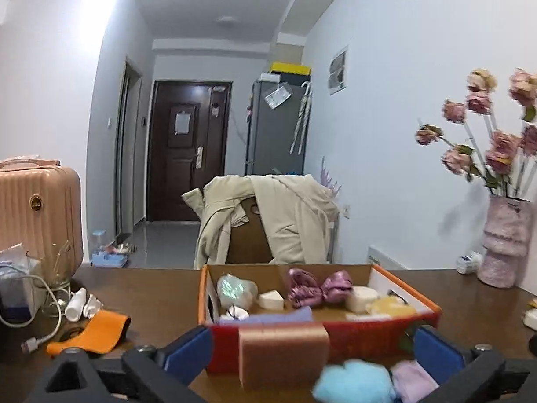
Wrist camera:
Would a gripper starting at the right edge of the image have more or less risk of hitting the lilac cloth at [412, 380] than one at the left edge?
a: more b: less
a
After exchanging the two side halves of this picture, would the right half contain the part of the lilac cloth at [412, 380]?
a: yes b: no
b
